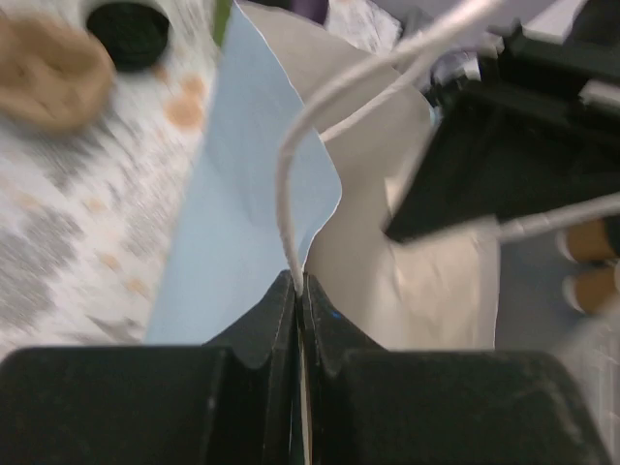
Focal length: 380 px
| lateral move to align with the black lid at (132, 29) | Left: 0.199 m |
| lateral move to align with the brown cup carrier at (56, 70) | Left: 0.256 m |
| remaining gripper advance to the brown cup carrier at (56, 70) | 0.299 m |
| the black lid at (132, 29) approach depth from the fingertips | 0.382 m |
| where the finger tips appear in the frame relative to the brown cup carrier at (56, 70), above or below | Below |
